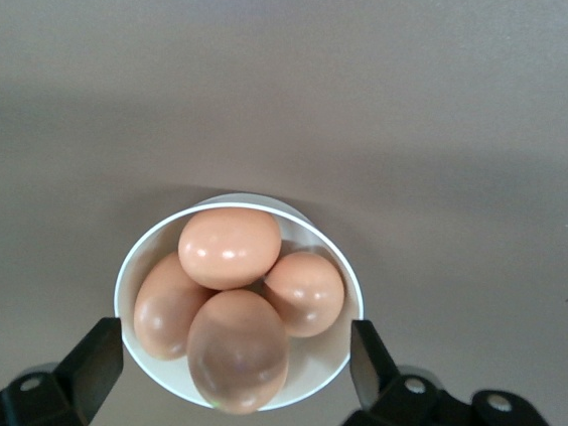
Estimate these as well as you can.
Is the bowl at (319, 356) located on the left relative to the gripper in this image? No.
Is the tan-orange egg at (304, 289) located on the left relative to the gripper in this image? No.
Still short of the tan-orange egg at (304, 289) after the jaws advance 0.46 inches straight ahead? Yes.
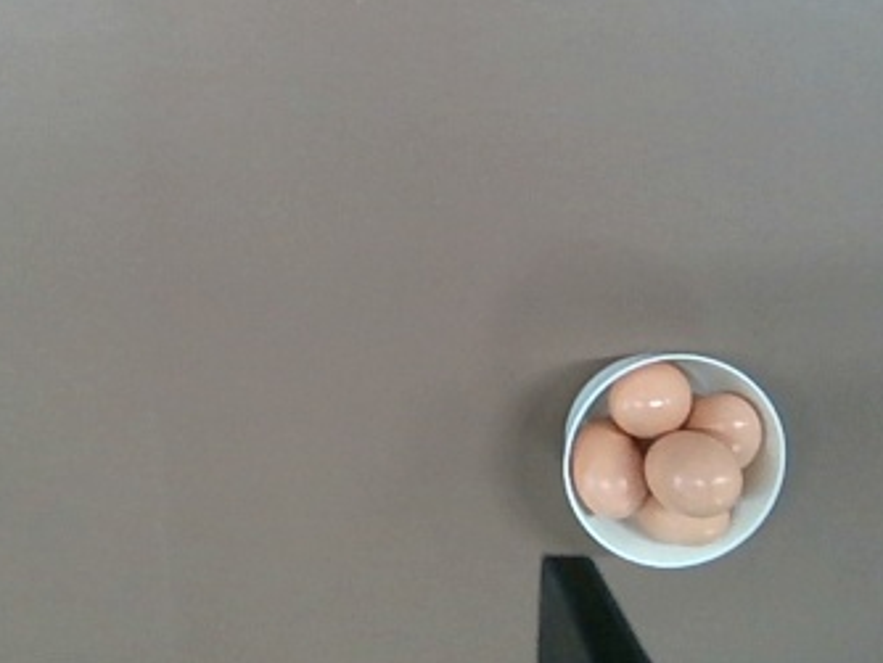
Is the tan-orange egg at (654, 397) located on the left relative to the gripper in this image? No.
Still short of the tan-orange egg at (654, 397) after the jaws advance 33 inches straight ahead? No.
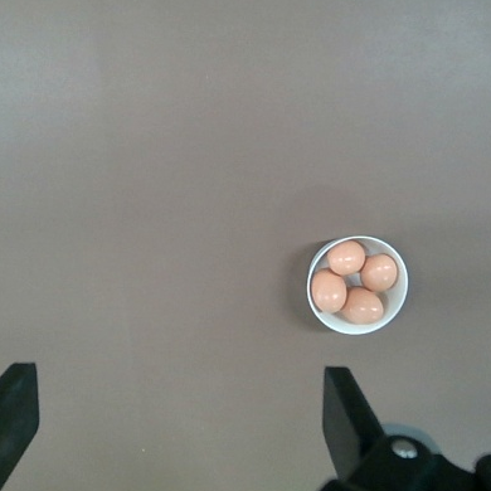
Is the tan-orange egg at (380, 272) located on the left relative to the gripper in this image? No.
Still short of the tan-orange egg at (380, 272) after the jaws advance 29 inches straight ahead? No.
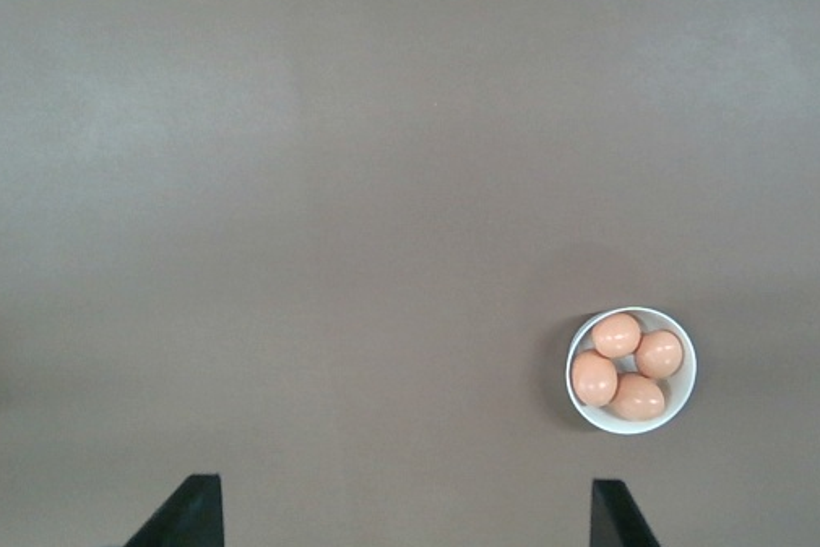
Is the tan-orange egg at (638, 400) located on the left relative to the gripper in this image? No.
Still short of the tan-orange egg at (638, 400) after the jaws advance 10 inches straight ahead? Yes.
